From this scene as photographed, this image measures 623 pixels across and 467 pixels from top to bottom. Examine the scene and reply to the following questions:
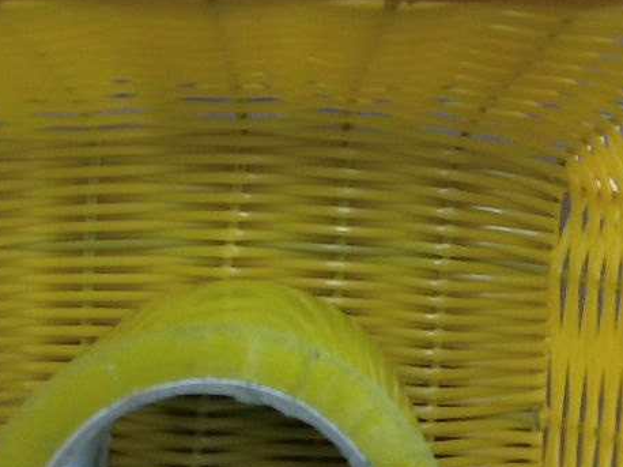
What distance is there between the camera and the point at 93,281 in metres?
0.184

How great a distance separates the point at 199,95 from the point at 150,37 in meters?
0.029

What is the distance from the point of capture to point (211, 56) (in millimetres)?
150

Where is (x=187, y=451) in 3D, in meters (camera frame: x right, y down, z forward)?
(-0.037, 0.064, 0.190)

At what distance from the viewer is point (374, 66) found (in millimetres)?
153

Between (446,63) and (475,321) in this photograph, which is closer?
(446,63)

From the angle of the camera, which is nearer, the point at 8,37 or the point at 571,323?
the point at 8,37

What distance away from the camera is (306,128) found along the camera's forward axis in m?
0.179

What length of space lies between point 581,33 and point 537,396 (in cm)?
10.6

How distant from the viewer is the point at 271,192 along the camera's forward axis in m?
0.184

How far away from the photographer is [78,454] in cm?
15.1

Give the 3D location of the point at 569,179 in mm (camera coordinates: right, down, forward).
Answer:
(74, -16, 179)

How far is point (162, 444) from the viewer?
18.9 cm

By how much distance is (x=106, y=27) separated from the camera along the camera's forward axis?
138 millimetres

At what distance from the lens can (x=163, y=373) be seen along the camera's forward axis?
5.33 inches

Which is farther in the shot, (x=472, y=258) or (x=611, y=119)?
(x=472, y=258)

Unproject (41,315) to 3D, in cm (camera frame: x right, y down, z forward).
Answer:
(-7.8, 2.3, 18.4)

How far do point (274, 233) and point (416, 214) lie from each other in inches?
1.66

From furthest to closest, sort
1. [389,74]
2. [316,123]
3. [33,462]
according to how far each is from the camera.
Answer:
1. [316,123]
2. [389,74]
3. [33,462]

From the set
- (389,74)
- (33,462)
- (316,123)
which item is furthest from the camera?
(316,123)

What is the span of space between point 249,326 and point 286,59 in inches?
2.54

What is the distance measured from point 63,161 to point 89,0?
0.066 metres

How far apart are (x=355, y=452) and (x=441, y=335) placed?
0.185 ft
